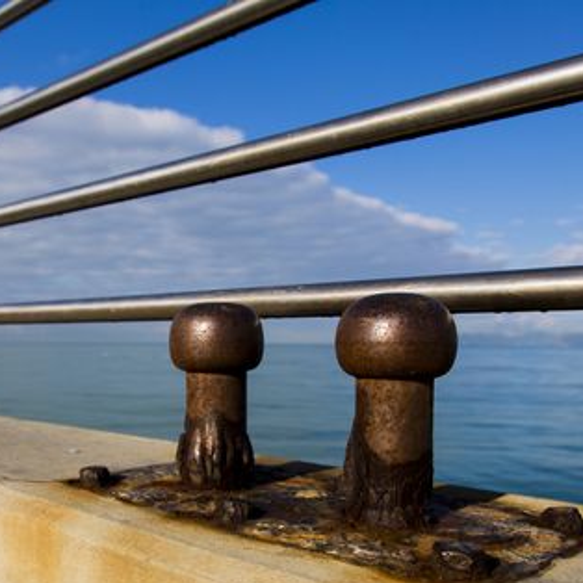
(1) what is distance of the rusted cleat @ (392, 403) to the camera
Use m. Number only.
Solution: 0.853
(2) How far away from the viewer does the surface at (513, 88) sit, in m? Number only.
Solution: 0.904
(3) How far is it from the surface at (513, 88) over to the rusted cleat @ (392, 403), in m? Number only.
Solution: 0.305
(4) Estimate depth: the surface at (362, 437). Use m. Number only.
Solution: 0.870
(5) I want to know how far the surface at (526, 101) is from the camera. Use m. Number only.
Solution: 0.903
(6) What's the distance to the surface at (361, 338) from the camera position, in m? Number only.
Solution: 0.843
